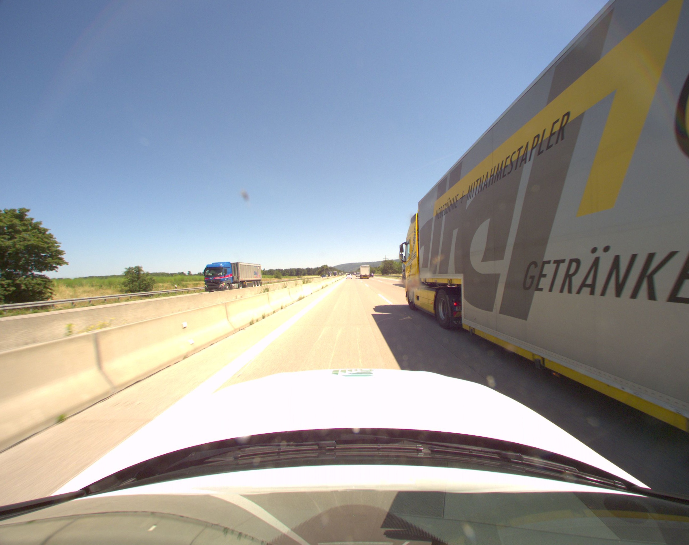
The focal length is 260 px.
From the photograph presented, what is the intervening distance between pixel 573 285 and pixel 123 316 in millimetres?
8792

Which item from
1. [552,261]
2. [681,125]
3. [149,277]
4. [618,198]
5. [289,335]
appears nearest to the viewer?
[681,125]

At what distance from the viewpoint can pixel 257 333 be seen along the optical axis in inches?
268

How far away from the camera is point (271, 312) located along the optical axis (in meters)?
10.0

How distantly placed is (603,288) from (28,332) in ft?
27.3

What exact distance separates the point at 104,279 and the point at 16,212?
653 inches

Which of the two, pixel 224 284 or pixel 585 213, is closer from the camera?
pixel 585 213

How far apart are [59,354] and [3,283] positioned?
2957 centimetres

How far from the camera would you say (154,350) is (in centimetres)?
427

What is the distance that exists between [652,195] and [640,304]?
902 mm

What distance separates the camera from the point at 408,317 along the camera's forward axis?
28.2 ft

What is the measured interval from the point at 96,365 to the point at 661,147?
6.33m

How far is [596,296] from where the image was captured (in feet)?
8.61

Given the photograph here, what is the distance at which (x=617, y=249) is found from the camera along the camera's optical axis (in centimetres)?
241

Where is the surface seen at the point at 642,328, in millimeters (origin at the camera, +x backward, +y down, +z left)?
(-2201, 484, -2501)

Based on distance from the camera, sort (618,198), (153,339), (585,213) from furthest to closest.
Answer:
1. (153,339)
2. (585,213)
3. (618,198)

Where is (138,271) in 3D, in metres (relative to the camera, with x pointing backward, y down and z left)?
(-34.42, 0.11, 28.20)

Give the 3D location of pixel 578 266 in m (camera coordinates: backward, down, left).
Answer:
(-2.83, -0.05, -2.51)

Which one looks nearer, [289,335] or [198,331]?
[198,331]

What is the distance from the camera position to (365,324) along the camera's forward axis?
770cm

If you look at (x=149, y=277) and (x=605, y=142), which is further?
(x=149, y=277)

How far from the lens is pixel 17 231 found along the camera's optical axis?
21.4 meters

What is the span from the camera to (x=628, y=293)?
2.32m
